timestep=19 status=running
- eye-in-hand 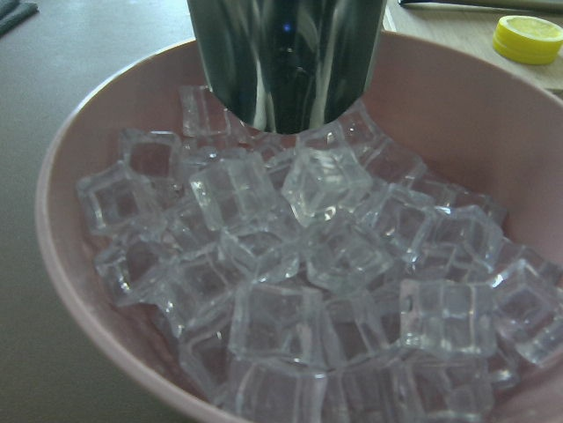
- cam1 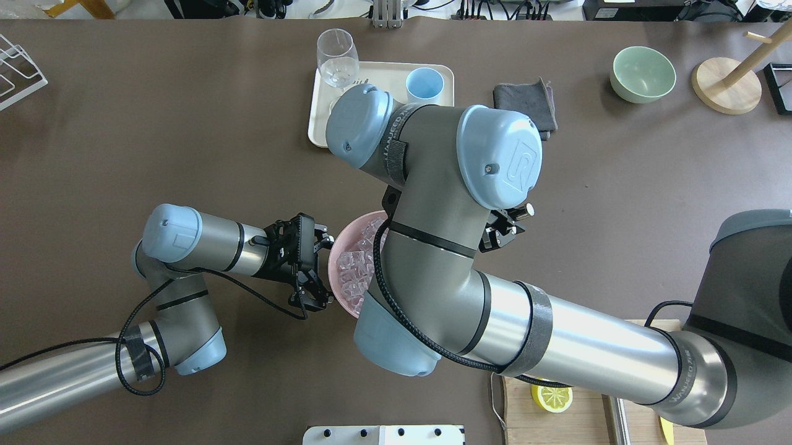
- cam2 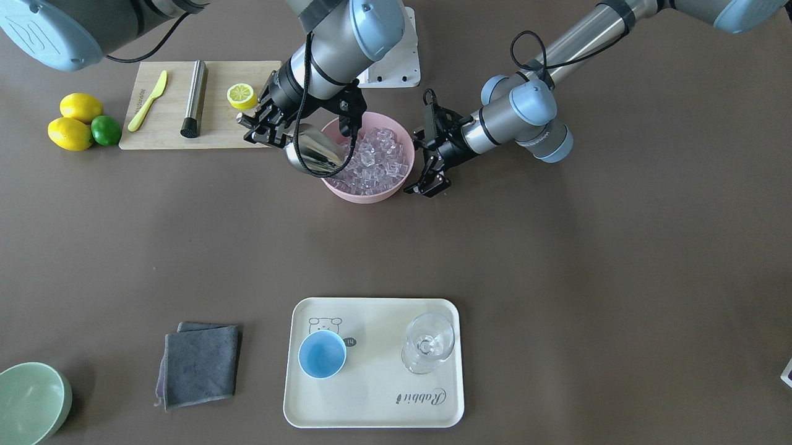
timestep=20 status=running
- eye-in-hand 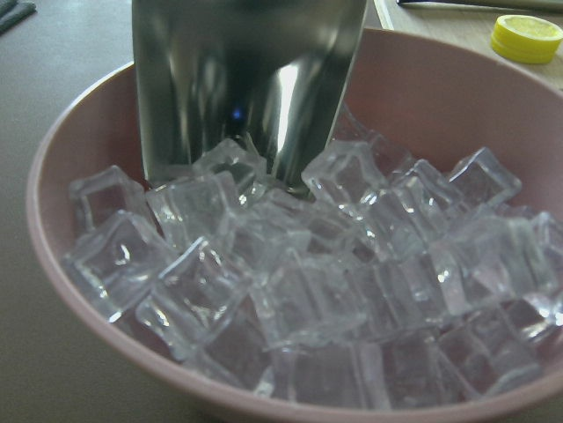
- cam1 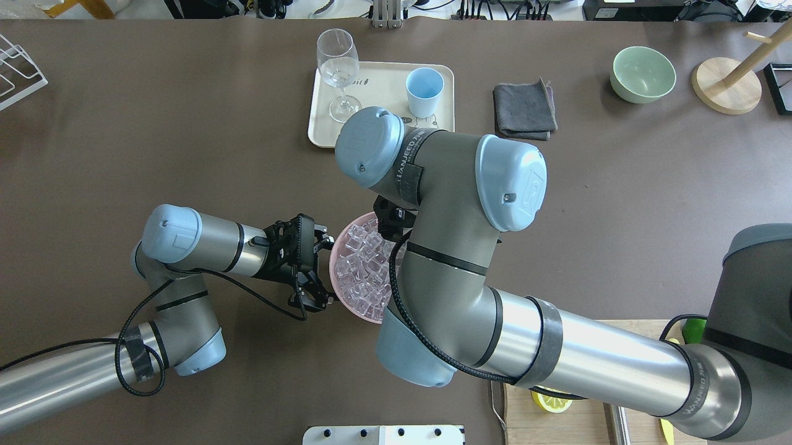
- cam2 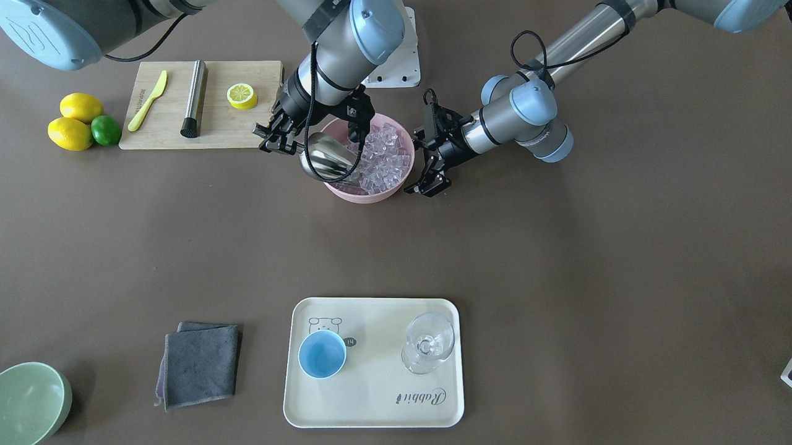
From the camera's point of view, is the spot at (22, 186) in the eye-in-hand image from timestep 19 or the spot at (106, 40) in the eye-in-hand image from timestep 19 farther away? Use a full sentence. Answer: Depth comparison of the spot at (106, 40) in the eye-in-hand image from timestep 19 and the spot at (22, 186) in the eye-in-hand image from timestep 19: the farther is the spot at (106, 40) in the eye-in-hand image from timestep 19.
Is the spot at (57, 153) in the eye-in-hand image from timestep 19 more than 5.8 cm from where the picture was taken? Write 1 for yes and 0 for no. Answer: 1
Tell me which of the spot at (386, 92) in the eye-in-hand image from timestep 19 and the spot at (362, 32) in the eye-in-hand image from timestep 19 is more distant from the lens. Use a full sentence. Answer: As for the spot at (386, 92) in the eye-in-hand image from timestep 19 and the spot at (362, 32) in the eye-in-hand image from timestep 19, the farther away is the spot at (386, 92) in the eye-in-hand image from timestep 19.
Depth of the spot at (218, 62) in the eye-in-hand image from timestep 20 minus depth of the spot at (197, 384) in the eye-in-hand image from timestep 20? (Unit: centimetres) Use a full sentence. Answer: Measured from the camera, the spot at (218, 62) in the eye-in-hand image from timestep 20 sits behind the spot at (197, 384) in the eye-in-hand image from timestep 20 by 9.2 cm.
